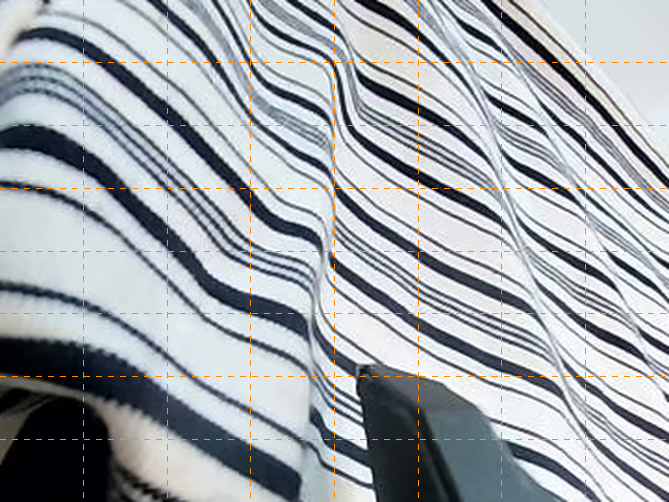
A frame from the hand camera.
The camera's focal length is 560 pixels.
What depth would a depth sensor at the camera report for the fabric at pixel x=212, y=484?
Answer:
Maybe 5.9cm.
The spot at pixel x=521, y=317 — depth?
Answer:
16.5cm from the camera.
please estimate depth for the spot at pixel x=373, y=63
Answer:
17.6cm.
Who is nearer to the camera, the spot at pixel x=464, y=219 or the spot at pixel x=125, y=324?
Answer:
The spot at pixel x=125, y=324 is closest.
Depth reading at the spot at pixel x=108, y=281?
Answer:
I'd say 6.2cm.
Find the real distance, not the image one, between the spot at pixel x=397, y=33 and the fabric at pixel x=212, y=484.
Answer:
approx 15.8cm
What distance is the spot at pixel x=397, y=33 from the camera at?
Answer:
Close to 18.6cm.
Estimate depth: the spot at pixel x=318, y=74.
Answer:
It's about 15.6cm away.
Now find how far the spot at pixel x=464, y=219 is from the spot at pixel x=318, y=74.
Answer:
Close to 5.6cm.
